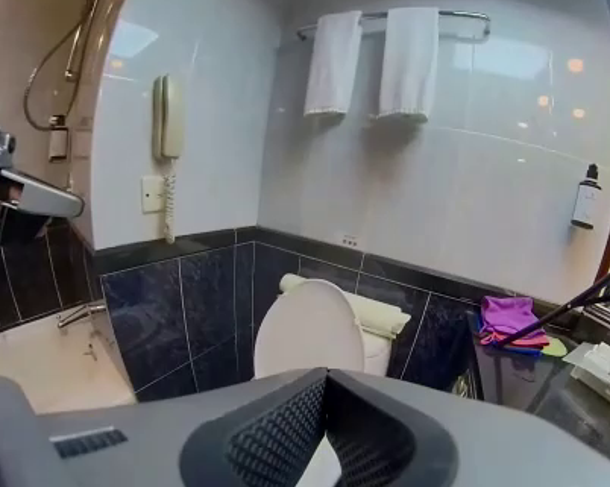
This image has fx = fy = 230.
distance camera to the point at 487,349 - 38.6 cm.
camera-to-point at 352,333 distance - 54.4 cm.
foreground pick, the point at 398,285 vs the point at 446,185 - The point at 446,185.
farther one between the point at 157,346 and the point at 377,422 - The point at 157,346.
